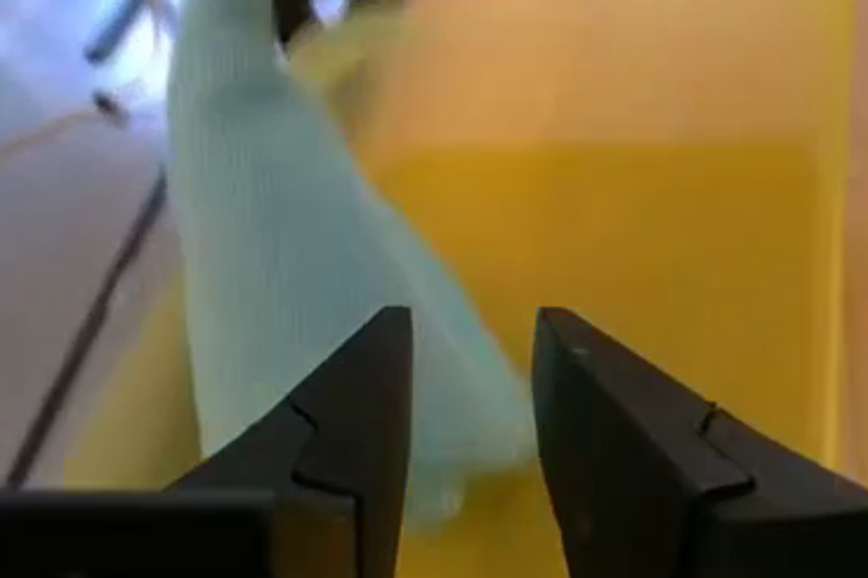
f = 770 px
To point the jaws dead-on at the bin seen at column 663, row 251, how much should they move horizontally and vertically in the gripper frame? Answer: 0.07 metres to the right, 0.04 metres down
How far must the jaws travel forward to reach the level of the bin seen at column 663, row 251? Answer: approximately 0.13 metres
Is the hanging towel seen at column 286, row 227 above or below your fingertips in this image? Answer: above
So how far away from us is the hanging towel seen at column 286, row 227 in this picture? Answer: approximately 0.19 metres
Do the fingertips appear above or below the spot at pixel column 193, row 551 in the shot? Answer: above
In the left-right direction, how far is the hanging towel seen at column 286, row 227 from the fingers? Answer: 0.04 metres to the left
